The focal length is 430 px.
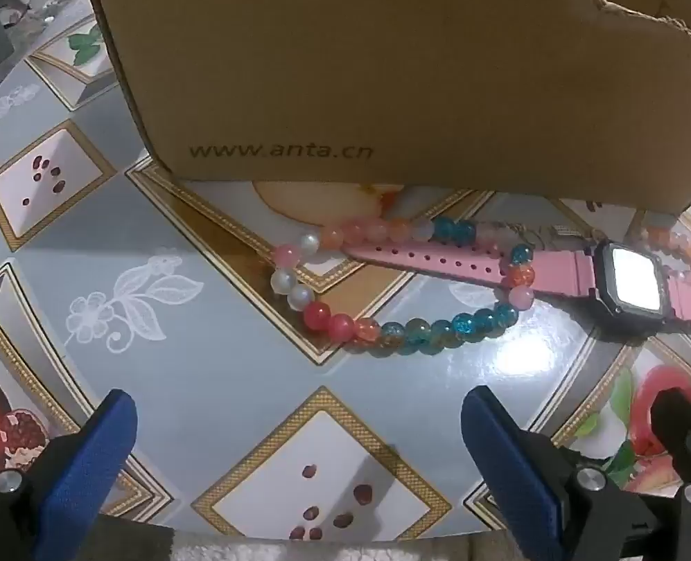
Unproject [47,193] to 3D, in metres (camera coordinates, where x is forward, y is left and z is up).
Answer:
(0.175, 0.151, 0.045)

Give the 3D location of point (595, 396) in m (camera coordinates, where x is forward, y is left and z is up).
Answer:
(0.150, -0.105, -0.047)

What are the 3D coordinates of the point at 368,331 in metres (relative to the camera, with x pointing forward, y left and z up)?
(0.150, -0.008, -0.018)

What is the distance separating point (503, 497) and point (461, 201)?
13.6 cm

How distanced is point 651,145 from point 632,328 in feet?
0.275

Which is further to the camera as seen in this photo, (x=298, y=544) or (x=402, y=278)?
(x=402, y=278)

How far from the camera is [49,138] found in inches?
7.56

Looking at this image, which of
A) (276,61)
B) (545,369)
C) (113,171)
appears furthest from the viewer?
(113,171)

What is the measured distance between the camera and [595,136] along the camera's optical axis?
0.152m

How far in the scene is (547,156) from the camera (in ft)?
0.550

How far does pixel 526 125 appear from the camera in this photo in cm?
15.1

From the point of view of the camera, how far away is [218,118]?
0.149 meters

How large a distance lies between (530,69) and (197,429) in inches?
6.79

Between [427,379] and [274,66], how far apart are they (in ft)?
0.399

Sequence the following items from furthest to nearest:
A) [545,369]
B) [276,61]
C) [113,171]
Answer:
[113,171]
[545,369]
[276,61]

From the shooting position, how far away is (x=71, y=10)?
269mm

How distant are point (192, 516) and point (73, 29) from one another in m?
0.355

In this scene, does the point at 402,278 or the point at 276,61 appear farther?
the point at 402,278

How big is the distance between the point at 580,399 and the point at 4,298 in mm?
253

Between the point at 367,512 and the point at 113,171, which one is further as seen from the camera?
the point at 113,171

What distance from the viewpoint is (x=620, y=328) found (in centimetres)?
15.9

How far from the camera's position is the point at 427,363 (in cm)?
15.3

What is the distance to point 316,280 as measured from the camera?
165mm
